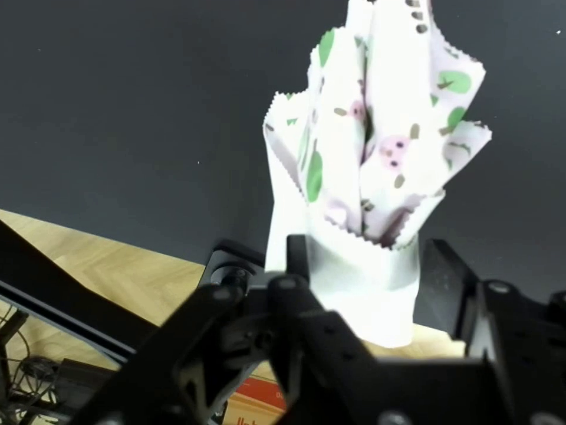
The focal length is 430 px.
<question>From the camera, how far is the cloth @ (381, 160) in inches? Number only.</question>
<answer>6</answer>
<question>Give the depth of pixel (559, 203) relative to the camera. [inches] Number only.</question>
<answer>16</answer>
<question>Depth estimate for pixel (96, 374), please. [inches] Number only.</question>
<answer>72</answer>
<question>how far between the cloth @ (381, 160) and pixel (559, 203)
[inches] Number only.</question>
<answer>14</answer>
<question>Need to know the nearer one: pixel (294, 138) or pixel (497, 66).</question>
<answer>pixel (294, 138)</answer>
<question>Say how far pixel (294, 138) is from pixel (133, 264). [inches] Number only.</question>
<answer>58</answer>
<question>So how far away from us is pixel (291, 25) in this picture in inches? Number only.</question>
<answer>14</answer>
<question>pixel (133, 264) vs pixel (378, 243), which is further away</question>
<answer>pixel (133, 264)</answer>
